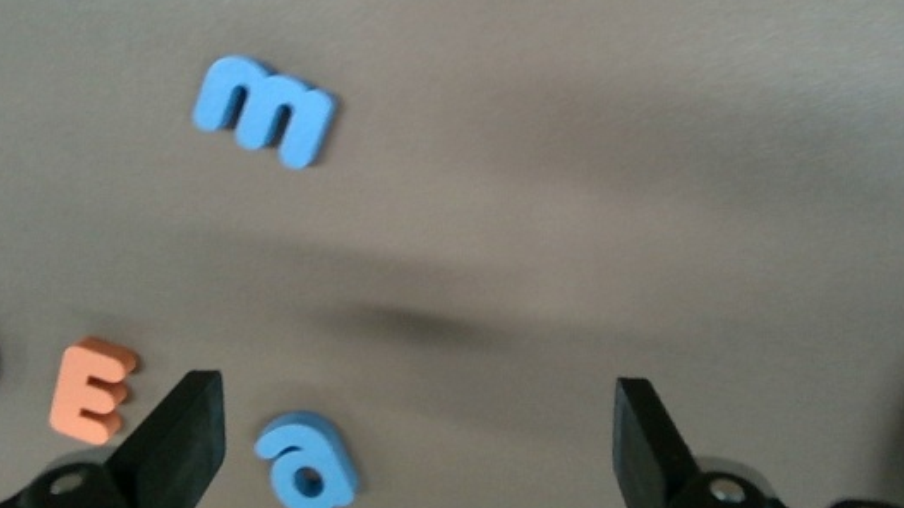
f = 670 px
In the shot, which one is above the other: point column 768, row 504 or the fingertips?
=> The fingertips.
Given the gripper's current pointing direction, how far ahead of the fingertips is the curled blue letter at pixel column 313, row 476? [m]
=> 0.053 m.
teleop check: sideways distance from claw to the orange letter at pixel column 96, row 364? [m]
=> 0.106 m left.
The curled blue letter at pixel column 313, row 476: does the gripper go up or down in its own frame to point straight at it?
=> Down.
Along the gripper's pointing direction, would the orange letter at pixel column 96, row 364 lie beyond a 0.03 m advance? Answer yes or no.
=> Yes.
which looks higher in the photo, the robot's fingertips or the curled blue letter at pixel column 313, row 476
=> The robot's fingertips.
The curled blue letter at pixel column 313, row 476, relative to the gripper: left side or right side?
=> Left.
